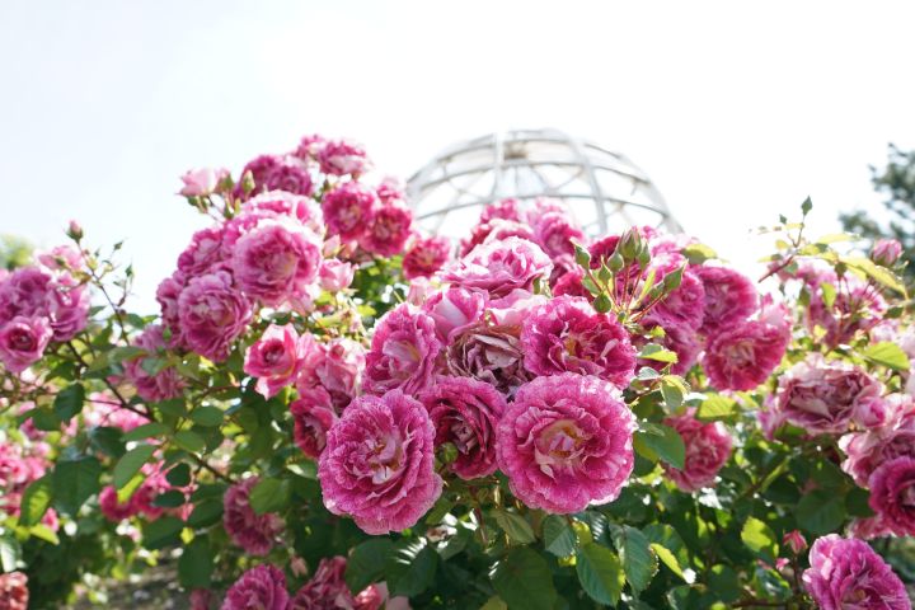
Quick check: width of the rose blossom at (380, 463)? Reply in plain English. Best guess: 0.081 m.
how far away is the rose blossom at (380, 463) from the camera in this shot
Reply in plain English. Close to 0.537 m.
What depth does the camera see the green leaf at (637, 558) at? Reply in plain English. Somewhere near 0.632 m.
